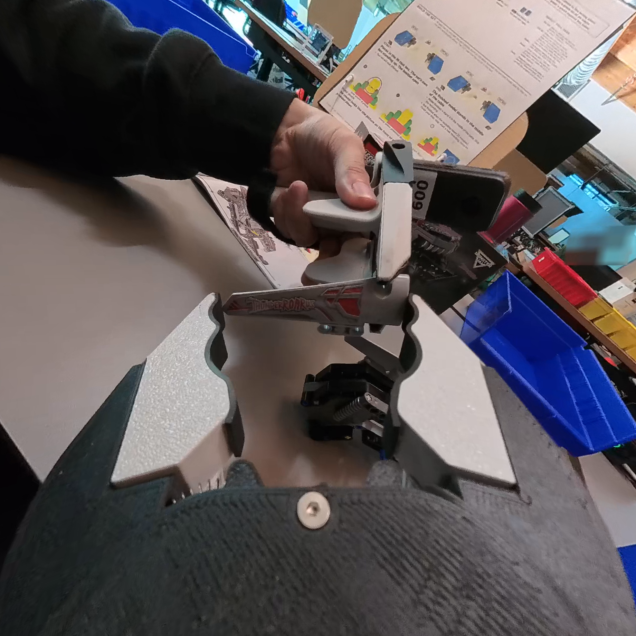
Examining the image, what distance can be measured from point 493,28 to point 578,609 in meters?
0.733

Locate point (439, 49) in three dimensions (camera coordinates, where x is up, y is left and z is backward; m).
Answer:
(0.469, -0.213, -0.487)

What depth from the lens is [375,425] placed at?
215 mm

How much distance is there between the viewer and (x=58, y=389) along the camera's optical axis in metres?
0.146

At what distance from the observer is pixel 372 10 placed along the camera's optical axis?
13.925ft

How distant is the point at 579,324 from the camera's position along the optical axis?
1.621 meters

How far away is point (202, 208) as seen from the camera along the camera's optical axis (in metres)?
0.310

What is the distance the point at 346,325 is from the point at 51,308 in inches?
7.04

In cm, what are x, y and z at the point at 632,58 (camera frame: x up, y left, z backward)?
(385.9, -466.1, -419.3)

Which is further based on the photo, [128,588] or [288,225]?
[288,225]

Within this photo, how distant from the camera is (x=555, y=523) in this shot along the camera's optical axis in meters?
0.053

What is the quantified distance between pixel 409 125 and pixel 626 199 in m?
6.896

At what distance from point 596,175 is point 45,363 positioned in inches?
292.66

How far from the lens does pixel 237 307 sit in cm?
13.0

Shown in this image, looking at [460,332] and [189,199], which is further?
[460,332]

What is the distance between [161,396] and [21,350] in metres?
0.136

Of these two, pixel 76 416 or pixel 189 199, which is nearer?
pixel 76 416

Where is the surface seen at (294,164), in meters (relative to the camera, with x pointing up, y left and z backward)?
(0.121, 0.018, -0.219)

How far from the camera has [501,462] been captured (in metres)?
0.062

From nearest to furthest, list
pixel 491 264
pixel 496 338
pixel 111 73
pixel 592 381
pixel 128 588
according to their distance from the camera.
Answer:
1. pixel 128 588
2. pixel 111 73
3. pixel 491 264
4. pixel 592 381
5. pixel 496 338

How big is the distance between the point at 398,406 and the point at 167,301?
201 millimetres

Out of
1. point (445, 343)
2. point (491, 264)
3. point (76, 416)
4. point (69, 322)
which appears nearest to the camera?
point (445, 343)

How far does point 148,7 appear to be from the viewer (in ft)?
1.249
